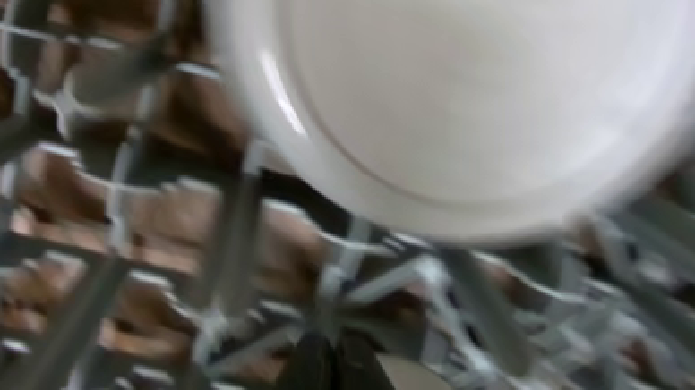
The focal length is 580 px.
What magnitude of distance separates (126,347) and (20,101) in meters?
0.09

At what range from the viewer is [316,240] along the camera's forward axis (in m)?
0.20

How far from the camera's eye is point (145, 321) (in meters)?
0.21

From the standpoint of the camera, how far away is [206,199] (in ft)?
0.65

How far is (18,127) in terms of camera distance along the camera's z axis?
0.602 ft

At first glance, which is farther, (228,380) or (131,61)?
(228,380)

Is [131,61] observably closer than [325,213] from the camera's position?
Yes

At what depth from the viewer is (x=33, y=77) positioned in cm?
18.2

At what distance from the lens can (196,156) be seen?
0.20 meters

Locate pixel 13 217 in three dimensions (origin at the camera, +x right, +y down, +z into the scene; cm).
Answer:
(-11.5, 0.8, 19.8)

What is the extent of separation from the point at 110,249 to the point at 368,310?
0.303 feet

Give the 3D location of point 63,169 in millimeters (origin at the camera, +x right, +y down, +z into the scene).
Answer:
(-97, -9, 195)

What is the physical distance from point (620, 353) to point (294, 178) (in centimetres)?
13.8

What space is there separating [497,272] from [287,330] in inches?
2.99

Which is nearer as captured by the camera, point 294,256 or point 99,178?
point 99,178

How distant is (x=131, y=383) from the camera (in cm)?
21.3

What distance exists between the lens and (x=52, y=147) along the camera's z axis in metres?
0.19

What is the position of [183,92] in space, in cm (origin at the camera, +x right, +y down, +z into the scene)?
(-5.4, -3.4, 18.8)

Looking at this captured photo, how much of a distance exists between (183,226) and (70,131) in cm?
4.9

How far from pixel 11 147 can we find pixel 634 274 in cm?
21.6

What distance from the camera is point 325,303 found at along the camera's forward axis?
0.686 feet
